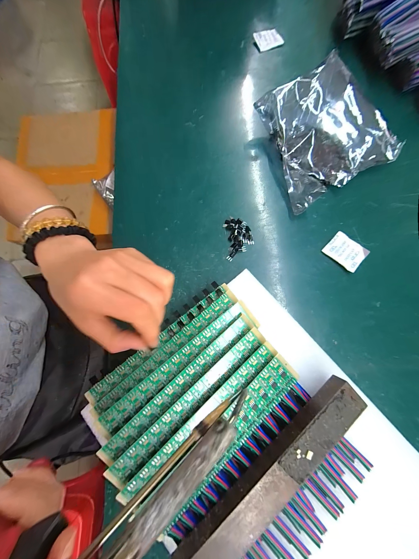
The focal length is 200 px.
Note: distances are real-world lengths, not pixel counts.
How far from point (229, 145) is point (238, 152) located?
15 millimetres

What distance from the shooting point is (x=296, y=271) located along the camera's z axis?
230mm

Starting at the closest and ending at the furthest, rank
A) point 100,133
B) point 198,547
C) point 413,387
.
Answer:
point 198,547 → point 413,387 → point 100,133

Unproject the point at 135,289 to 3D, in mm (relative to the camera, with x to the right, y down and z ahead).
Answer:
(-56, 8, 152)

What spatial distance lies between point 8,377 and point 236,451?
9.60 inches

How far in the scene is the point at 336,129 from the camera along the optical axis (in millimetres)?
284

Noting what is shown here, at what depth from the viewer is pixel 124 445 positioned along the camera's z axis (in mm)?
166

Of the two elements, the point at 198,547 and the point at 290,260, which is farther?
the point at 290,260

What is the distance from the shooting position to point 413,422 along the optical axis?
0.194 meters

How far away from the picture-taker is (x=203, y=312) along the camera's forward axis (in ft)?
0.647

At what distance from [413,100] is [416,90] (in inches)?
0.53

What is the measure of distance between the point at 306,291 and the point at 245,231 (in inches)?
3.80

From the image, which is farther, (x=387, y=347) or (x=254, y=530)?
(x=387, y=347)

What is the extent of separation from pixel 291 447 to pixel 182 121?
1.249 ft

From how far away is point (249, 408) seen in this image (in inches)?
6.64

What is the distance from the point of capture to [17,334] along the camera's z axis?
0.711 ft

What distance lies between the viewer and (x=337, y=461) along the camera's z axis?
0.578ft

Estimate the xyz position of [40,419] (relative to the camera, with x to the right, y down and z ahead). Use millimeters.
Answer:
(-235, 195, 280)

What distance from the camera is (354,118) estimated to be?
25.4cm

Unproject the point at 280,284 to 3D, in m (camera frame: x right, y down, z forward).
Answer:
(0.080, 0.005, 0.225)

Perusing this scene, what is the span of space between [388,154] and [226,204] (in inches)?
8.49

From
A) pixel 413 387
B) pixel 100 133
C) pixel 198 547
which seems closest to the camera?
pixel 198 547
